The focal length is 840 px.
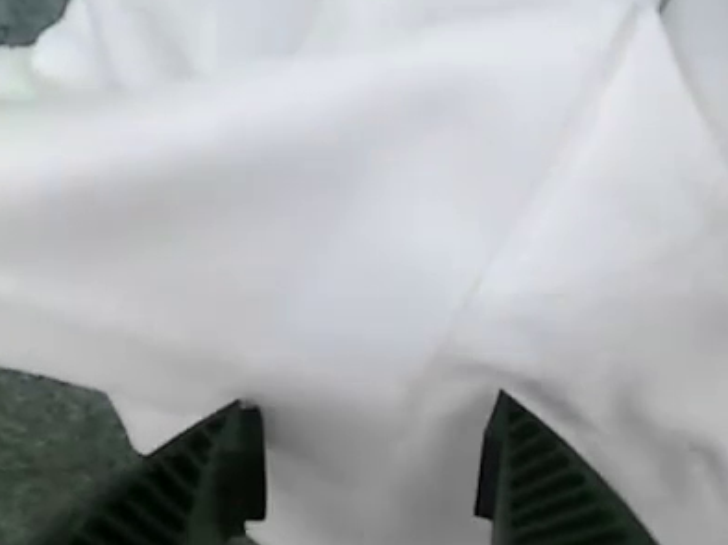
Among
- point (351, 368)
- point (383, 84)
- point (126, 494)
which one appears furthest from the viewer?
point (351, 368)

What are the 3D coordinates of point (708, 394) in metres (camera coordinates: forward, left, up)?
(0.153, -0.062, -0.022)

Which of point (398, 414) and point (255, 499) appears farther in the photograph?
point (398, 414)

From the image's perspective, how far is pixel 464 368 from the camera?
0.492ft

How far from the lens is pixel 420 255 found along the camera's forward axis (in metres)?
0.141

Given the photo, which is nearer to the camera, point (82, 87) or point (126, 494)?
point (126, 494)

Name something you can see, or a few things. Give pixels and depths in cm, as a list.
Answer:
- white shirt (353, 194): 13.6 cm

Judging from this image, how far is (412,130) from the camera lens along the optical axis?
131mm

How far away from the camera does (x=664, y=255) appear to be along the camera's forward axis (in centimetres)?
13.9

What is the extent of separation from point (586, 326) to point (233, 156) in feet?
0.212

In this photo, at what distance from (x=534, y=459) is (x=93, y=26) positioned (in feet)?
0.295

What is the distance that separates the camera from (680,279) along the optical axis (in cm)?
14.1

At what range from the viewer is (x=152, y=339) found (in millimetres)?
145

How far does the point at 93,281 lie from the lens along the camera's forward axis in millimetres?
140

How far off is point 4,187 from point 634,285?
102mm

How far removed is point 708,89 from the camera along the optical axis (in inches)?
5.11

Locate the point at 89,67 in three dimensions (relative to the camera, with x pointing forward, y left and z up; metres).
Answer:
(0.128, 0.042, 0.031)

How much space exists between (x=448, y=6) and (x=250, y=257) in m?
0.050
